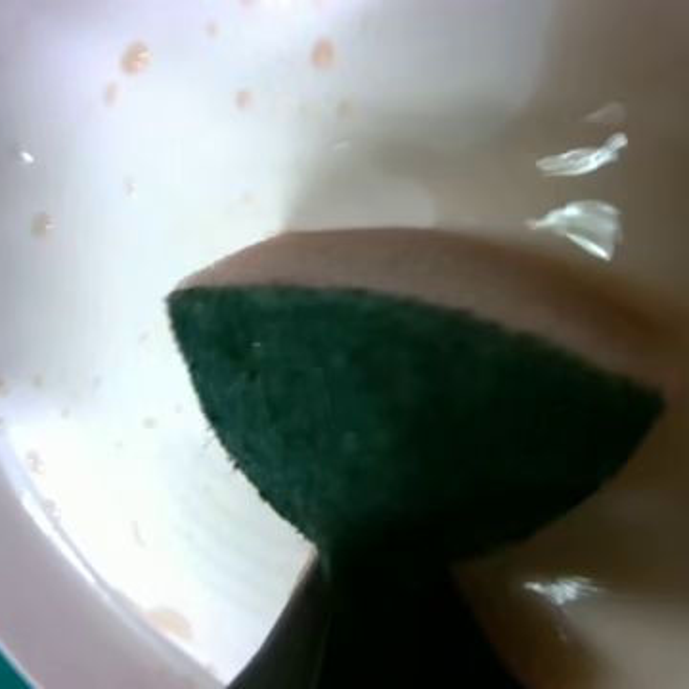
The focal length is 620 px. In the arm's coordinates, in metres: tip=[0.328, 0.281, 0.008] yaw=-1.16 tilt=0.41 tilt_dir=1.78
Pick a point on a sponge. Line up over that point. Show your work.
Sponge: at (427, 379)
Where the gripper would land: (390, 546)
Gap right in the picture ≈ 0.010 m
Gap up in the picture ≈ 0.037 m
Picture right, in the arm's axes = (cos(yaw), sin(yaw)) = (cos(-1.16), sin(-1.16)) = (0.399, -0.917)
Picture up, in the arm's axes = (-sin(yaw), cos(yaw)) = (0.917, 0.399)
Move = gap right × picture right + gap up × picture up = 0.010 × (0.399, -0.917) + 0.037 × (0.917, 0.399) = (0.038, 0.006) m
Goal = tip + move = (0.328, 0.281) + (0.038, 0.006) = (0.366, 0.287) m
Length of the move = √(0.038² + 0.006²) = 0.038 m
Lined up before the move (within 0.02 m)? 0.038 ≥ 0.02, so no
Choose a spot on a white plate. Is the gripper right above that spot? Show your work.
White plate: at (62, 146)
Where the gripper would land: (390, 546)
Gap right in the picture ≈ -0.062 m
Gap up in the picture ≈ 0.060 m
Picture right, in the arm's axes = (cos(yaw), sin(yaw)) = (cos(-1.16), sin(-1.16)) = (0.399, -0.917)
Picture up, in the arm's axes = (-sin(yaw), cos(yaw)) = (0.917, 0.399)
Move = gap right × picture right + gap up × picture up = -0.062 × (0.399, -0.917) + 0.060 × (0.917, 0.399) = (0.030, 0.081) m
Goal = tip + move = (0.328, 0.281) + (0.030, 0.081) = (0.358, 0.362) m
Length of the move = √(0.030² + 0.081²) = 0.086 m
Lined up (within 0.02 m)? 0.086 ≥ 0.02, so no
